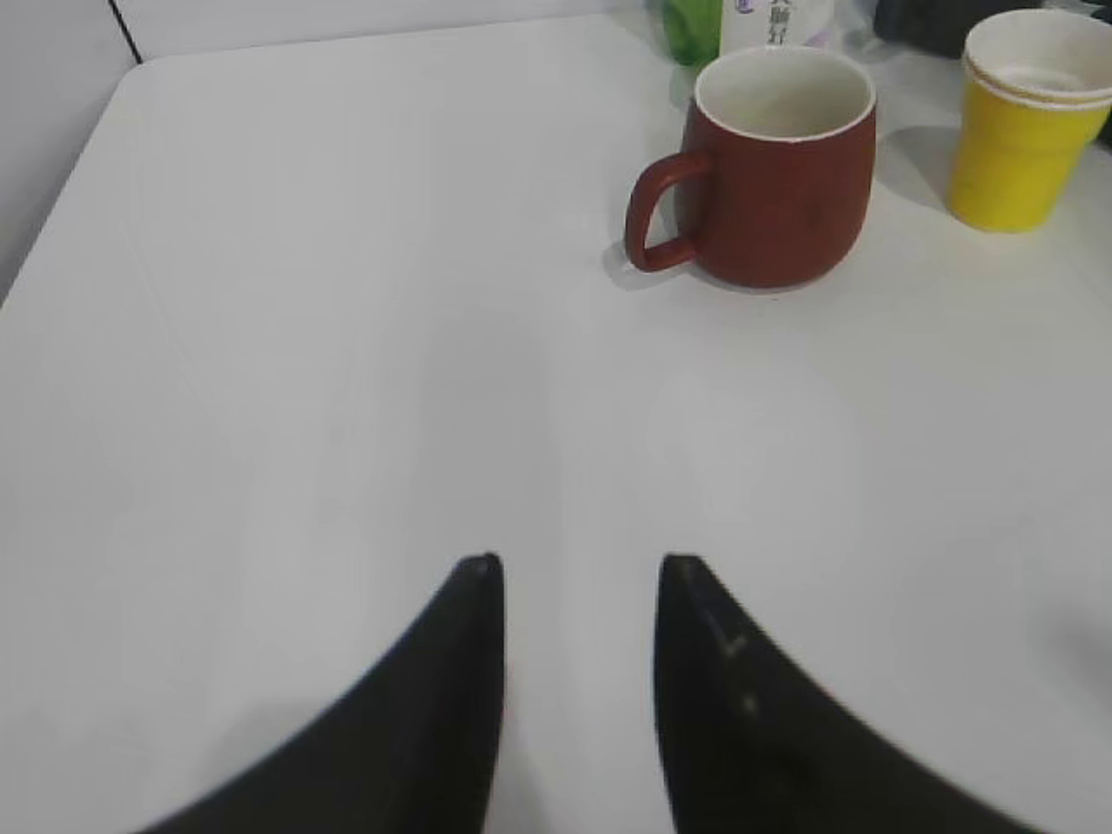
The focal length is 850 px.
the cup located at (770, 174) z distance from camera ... 35 centimeters
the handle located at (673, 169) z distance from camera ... 36 centimeters
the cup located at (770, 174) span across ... 8 centimeters
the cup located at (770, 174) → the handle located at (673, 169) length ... 4 centimeters
